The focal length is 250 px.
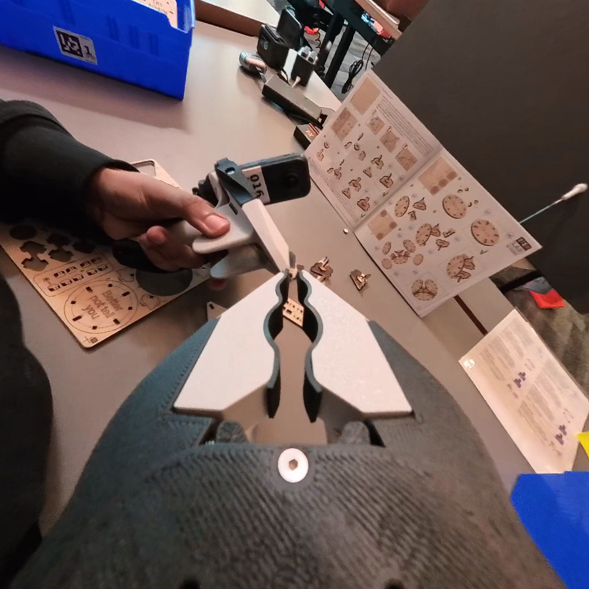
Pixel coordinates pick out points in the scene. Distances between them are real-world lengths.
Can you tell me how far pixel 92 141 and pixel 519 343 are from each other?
769 millimetres

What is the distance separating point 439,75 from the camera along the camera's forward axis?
35.5 cm

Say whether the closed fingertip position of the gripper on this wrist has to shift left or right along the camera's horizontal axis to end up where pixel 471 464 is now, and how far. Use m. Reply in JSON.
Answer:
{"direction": "right", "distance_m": 0.039}

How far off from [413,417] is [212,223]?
0.165 meters

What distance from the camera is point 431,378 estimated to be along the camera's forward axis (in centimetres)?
7.3

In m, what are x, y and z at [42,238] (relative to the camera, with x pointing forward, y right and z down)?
(0.231, -0.235, -0.052)

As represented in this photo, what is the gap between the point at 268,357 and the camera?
0.079 meters

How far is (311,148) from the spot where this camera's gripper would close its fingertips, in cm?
39.4

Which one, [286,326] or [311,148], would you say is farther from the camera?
[311,148]

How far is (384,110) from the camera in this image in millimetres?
373

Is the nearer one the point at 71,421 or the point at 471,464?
the point at 471,464

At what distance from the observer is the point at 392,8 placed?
5.084 ft

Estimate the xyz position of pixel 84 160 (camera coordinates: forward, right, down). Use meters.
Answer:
(0.203, -0.173, -0.110)

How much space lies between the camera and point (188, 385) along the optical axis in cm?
7.0

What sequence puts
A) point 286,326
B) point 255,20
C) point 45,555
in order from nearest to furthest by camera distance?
1. point 45,555
2. point 286,326
3. point 255,20

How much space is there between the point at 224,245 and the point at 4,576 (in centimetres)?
22.0

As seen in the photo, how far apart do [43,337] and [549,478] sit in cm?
55.5

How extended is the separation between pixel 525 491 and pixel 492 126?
467 mm

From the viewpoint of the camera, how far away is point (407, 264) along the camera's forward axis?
0.392 m

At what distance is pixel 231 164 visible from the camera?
0.642 feet

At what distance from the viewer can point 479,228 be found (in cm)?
33.3

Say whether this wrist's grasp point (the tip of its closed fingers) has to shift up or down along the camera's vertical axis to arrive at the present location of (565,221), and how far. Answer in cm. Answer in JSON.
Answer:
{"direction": "up", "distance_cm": 7.5}

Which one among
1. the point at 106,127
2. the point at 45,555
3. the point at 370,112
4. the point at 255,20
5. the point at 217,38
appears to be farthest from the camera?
the point at 255,20

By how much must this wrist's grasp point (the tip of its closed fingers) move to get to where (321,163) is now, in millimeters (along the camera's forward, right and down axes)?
(294, 50, -223)

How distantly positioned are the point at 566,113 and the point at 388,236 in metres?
0.235

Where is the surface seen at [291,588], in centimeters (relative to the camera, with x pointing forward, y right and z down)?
(3.7, 0.0, 4.4)

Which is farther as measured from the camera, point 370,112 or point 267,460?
point 370,112
